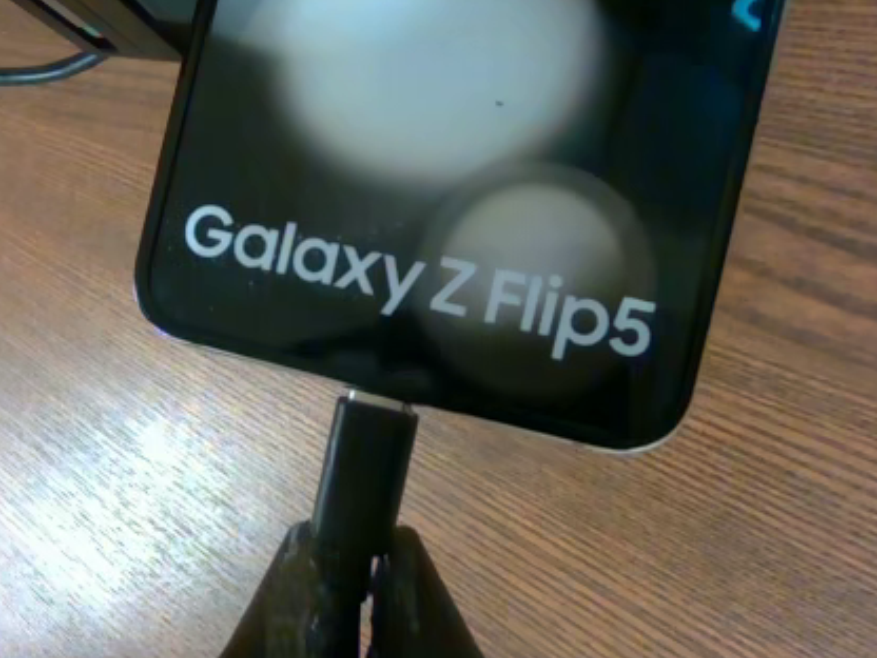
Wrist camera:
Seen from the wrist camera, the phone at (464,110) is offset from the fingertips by 0.012 m to the right.
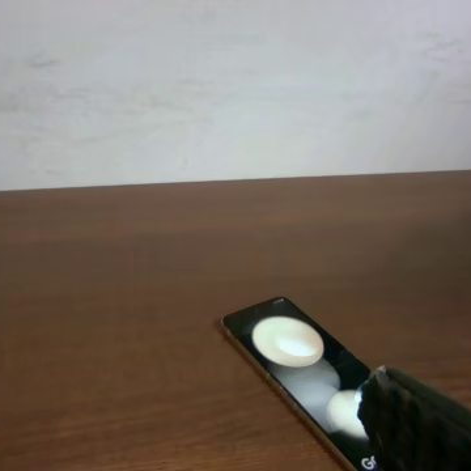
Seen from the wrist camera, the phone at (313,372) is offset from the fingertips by 0.102 m to the right.
